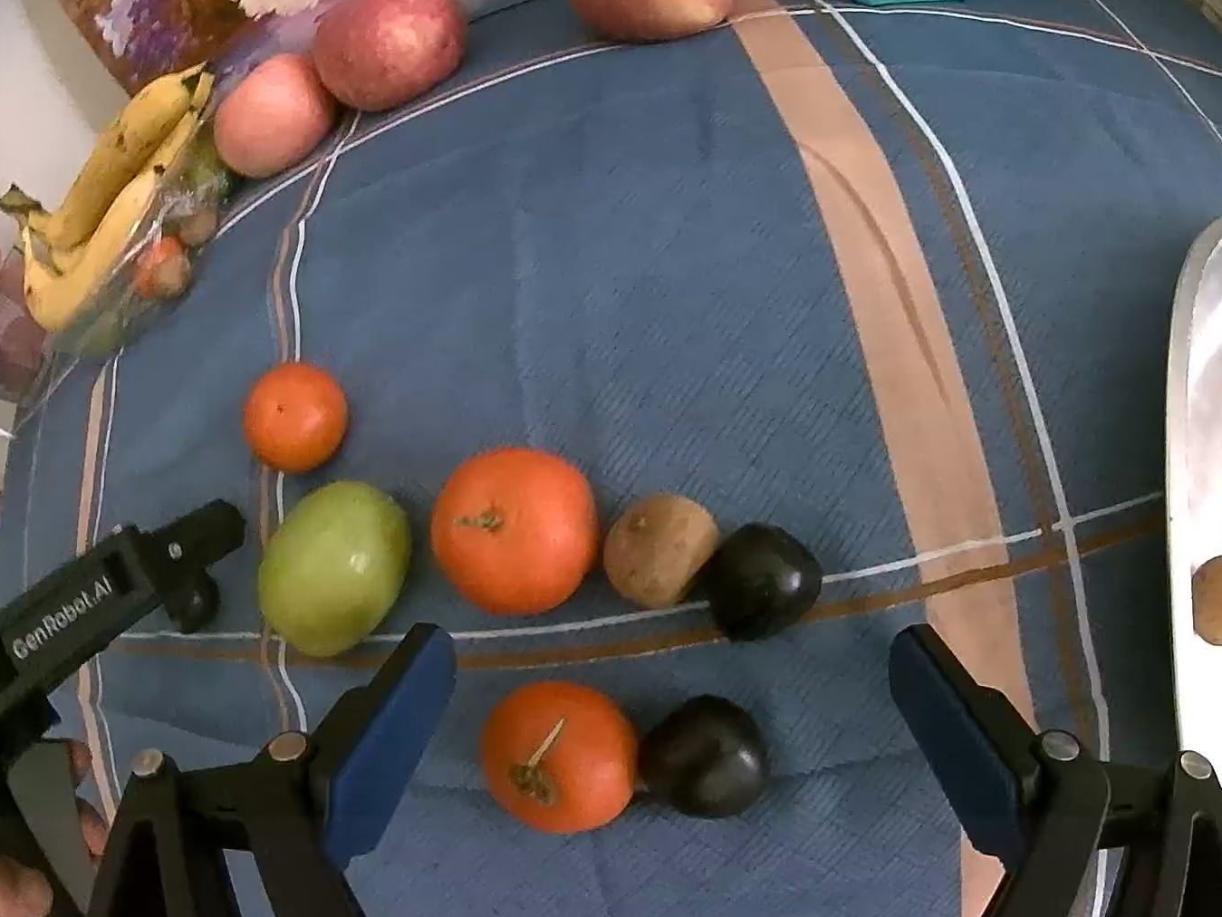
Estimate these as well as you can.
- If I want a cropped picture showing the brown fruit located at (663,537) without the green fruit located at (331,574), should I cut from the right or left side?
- left
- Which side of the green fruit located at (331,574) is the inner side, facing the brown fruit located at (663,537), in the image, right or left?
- right
